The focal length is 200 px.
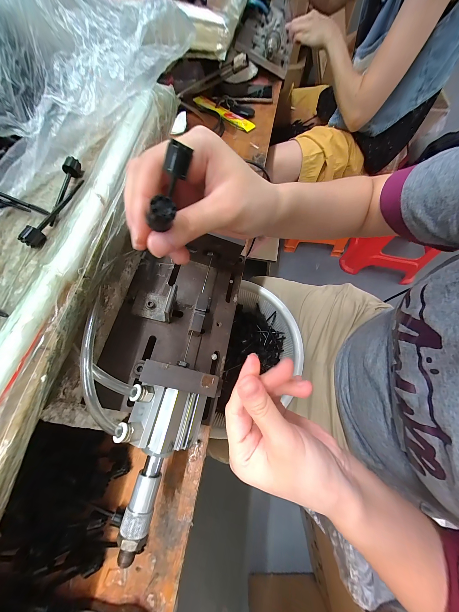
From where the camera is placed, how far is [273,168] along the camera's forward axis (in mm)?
619

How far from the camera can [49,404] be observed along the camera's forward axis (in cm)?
22.0

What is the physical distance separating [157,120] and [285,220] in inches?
9.25

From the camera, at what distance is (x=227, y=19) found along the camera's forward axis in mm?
450

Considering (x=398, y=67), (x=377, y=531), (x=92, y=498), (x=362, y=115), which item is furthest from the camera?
(x=362, y=115)

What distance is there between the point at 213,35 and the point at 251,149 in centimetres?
23.9

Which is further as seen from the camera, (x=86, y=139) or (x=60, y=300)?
(x=86, y=139)

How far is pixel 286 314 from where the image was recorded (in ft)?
1.63

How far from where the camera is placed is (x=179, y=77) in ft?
1.70

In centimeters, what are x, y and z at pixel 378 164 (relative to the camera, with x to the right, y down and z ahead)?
(53.0, -50.0, 71.9)

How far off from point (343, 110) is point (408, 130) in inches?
9.79

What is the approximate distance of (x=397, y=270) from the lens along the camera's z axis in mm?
1095

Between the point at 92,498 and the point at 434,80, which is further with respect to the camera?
the point at 434,80

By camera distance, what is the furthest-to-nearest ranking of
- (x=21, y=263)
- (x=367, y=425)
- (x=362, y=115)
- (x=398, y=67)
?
(x=362, y=115) → (x=398, y=67) → (x=367, y=425) → (x=21, y=263)

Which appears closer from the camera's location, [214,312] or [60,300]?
[60,300]

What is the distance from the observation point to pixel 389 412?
0.829 feet

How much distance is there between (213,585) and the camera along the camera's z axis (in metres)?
0.70

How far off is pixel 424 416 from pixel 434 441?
0.02 metres

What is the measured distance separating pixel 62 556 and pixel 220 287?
34.3 centimetres

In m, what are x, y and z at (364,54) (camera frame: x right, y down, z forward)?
(0.354, -0.661, 0.532)

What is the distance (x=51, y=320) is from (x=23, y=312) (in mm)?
17

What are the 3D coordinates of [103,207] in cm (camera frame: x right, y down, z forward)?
(-12.4, -9.7, 19.9)

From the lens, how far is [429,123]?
3.250 ft
